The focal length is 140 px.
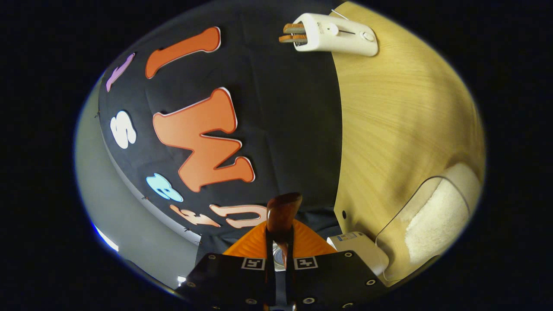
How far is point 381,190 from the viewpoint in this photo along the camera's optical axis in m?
0.333

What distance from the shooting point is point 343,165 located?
0.572m

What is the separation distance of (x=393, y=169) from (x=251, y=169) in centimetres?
44.3

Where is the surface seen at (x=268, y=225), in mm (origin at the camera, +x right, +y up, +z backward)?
(-8, -63, -104)

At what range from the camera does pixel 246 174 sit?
477 millimetres

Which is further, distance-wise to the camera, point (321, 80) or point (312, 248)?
point (321, 80)

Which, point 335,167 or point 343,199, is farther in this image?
point 343,199

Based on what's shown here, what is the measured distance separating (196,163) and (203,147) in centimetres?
8.0

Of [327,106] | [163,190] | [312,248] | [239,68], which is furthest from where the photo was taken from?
[163,190]

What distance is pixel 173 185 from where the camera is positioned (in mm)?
500

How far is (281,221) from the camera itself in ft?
0.332

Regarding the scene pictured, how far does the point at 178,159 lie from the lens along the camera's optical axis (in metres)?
0.413

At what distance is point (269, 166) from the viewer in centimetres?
47.7

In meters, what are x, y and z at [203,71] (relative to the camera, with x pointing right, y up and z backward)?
(-0.221, 0.295, -0.286)

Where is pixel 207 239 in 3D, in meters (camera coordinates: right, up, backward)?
(-0.556, -0.727, -0.818)

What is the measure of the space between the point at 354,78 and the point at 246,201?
2.148 feet

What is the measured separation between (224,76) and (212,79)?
3.7cm

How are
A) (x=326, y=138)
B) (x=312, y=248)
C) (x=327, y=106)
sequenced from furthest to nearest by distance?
(x=326, y=138) > (x=327, y=106) > (x=312, y=248)

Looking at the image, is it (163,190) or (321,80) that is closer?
(321,80)

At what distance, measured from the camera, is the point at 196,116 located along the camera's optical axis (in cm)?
34.8

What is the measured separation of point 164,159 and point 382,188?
0.781 metres

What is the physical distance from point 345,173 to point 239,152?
0.466 m

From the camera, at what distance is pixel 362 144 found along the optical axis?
0.407 m
